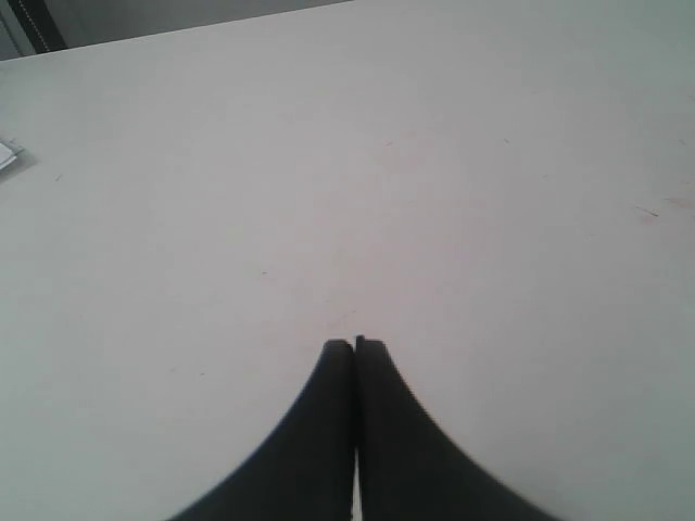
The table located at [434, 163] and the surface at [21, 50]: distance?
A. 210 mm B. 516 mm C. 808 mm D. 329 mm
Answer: C
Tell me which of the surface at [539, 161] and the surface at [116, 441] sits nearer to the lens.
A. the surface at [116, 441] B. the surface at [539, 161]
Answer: A
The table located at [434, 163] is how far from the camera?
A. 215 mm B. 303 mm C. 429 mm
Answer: C
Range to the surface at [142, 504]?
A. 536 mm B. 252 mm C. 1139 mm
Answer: B
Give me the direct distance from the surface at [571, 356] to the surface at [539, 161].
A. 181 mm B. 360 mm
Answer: A
